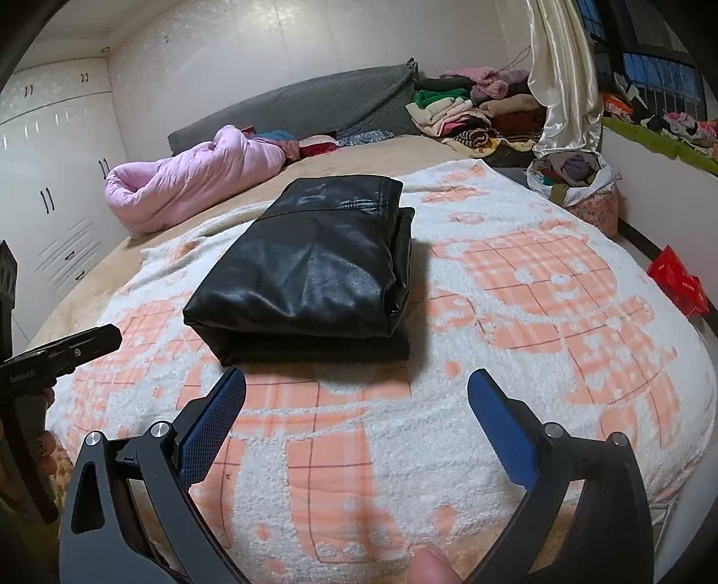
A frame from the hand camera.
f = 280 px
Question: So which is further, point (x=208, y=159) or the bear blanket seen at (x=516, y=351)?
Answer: Point (x=208, y=159) is farther.

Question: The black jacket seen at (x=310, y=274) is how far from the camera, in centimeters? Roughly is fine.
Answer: The camera is 22 centimeters from the black jacket seen at (x=310, y=274).

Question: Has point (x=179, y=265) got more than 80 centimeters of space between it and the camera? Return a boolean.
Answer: false

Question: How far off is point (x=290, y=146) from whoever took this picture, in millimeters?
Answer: 1431 millimeters from the camera.

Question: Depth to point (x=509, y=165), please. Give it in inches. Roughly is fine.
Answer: That's 53 inches.

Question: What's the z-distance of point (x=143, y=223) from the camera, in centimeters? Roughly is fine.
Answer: Roughly 97 centimeters.

